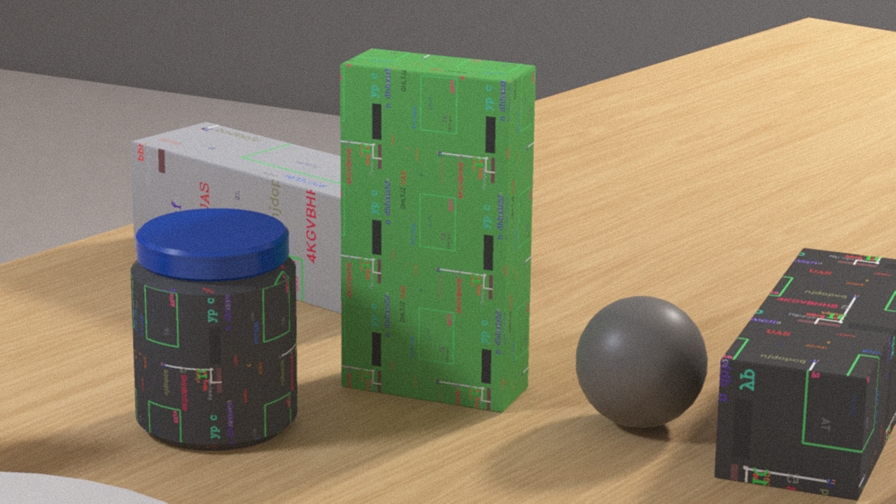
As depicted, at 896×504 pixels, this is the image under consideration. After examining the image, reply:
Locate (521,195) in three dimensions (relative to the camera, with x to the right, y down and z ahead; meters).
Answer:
(0.037, -0.029, 1.120)

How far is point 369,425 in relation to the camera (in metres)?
1.120

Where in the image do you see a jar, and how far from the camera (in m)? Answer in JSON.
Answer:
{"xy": [214, 328], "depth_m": 1.061}

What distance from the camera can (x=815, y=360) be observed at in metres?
1.041

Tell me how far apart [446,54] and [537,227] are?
339.3 cm

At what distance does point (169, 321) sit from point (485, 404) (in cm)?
17.7

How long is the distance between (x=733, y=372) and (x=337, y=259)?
304 mm

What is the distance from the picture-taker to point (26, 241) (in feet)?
13.385

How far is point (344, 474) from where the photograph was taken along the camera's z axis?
3.486 feet

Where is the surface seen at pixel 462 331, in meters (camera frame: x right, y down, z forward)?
(0.007, 0.041, 1.132)

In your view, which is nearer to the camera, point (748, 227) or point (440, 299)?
point (440, 299)

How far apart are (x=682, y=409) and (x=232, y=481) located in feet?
0.745

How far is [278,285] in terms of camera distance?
1072 mm

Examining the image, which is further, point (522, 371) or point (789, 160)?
point (789, 160)

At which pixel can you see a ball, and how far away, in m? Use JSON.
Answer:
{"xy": [641, 362], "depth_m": 1.083}

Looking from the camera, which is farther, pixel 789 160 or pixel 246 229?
pixel 789 160

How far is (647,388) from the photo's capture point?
3.560 ft

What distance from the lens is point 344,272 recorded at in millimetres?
1148

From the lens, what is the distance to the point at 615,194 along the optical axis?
150.9 cm
